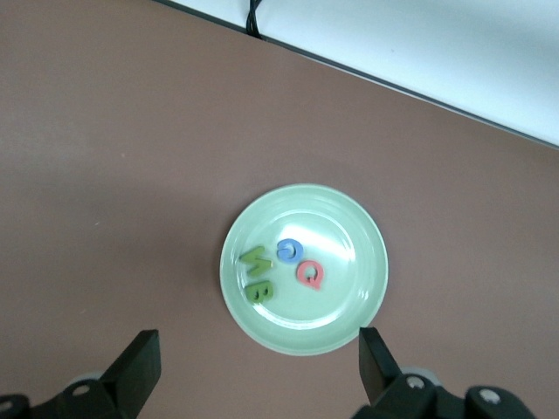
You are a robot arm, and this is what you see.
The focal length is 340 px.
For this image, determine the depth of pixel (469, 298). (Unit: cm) Around 43.0 centimeters.
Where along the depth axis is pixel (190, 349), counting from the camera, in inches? Looks like 15.8 inches.
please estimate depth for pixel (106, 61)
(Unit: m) Maybe 0.402 meters.
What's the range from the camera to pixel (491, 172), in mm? Estimated at 437 millimeters.
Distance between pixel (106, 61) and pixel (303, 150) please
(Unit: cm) Roughly 26.0 centimeters in a straight line.
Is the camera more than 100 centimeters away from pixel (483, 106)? No
